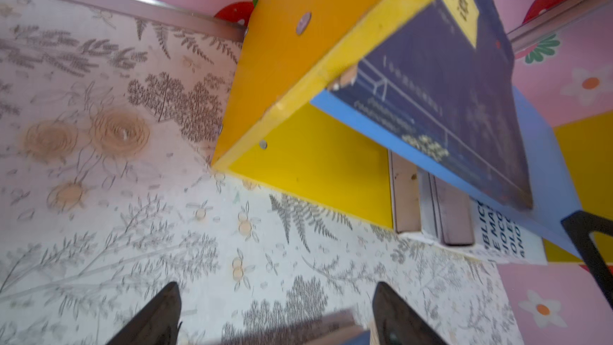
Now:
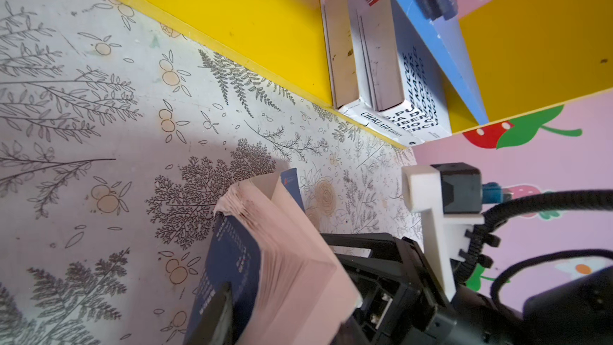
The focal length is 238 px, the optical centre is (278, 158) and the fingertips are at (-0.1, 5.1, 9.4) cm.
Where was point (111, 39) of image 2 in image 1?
[207, 203]
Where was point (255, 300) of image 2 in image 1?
out of view
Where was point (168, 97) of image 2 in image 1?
[241, 246]
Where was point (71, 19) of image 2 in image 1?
[183, 195]
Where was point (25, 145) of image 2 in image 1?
[142, 307]
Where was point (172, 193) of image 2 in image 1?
[233, 340]
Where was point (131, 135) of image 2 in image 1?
[210, 287]
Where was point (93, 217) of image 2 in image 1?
out of view
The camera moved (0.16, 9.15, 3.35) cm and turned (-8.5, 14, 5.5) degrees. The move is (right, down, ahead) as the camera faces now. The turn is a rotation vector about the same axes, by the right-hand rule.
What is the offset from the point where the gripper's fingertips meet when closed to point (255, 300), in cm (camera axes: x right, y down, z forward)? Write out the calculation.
Match in image 1: out of view, so can't triangulate
Depth ≈ 8.0 cm
Right of the camera ≈ -0.8 cm
Down from the camera ≈ 4.4 cm
From the fingertips = (right, down, depth) − fingertips = (-0.8, 4.4, 8.0) − (-0.1, 5.1, 9.4) = (-0.7, -0.7, -1.4) cm
Is that point where the fingertips would close? maybe
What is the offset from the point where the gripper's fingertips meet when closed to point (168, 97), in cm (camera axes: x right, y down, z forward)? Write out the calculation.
Match in image 1: (241, 246)
Lens distortion: small, but non-square pixels can throw off triangulation
Depth ≈ 17.9 cm
Right of the camera ≈ -8.3 cm
Down from the camera ≈ -4.3 cm
From the fingertips = (right, down, depth) − fingertips = (-8.3, -4.3, 17.9) − (-0.1, 5.1, 9.4) = (-8.2, -9.4, 8.5) cm
Is that point where the fingertips would close? no
